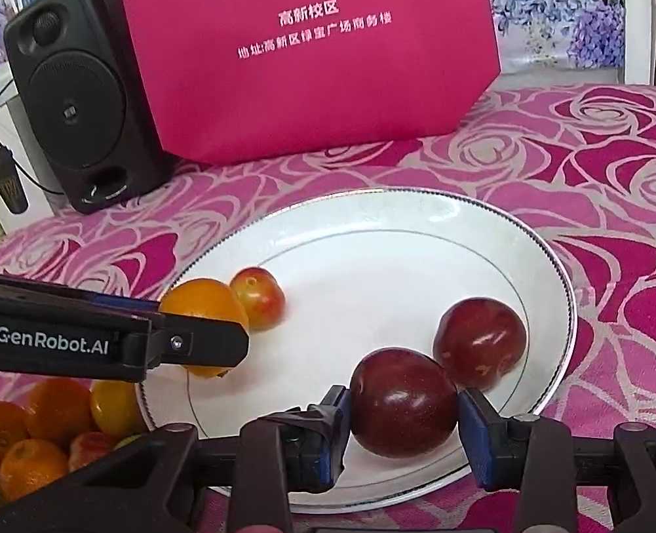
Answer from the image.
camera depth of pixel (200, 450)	8.9 centimetres.
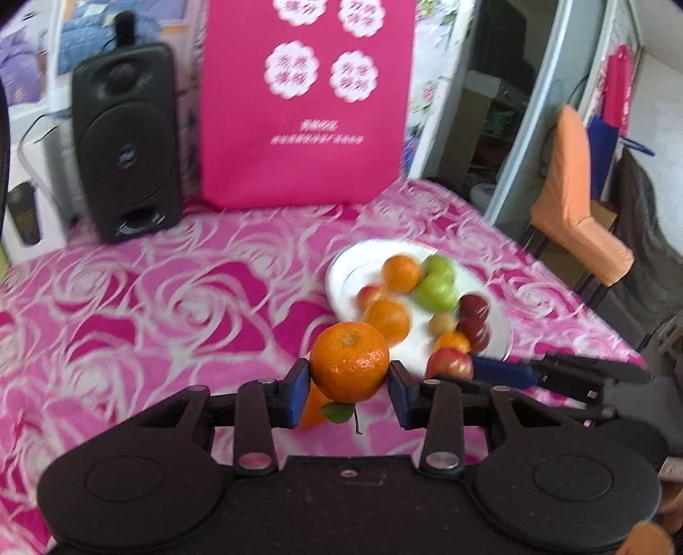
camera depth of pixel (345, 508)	4.8 centimetres.
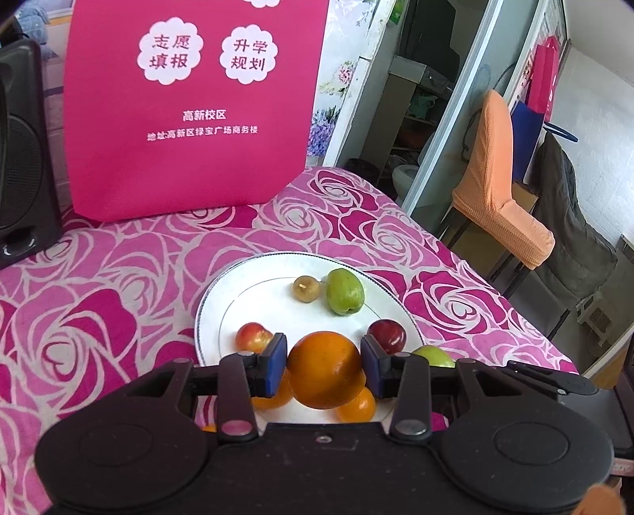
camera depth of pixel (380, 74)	168.4 centimetres.
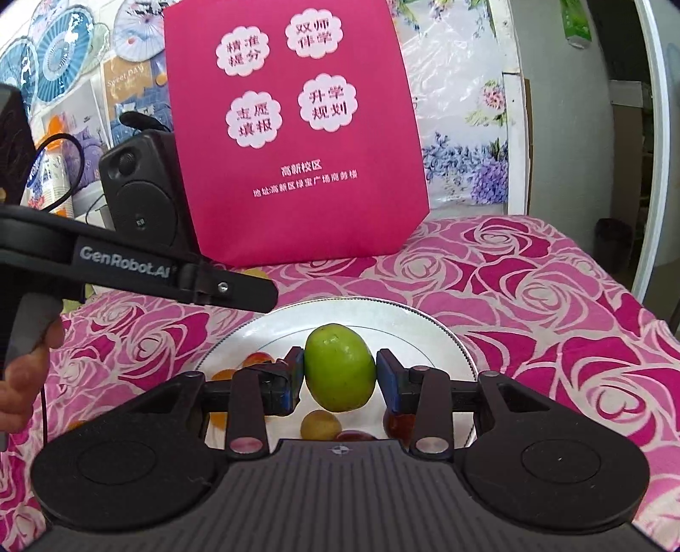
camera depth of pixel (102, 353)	29.2 centimetres.
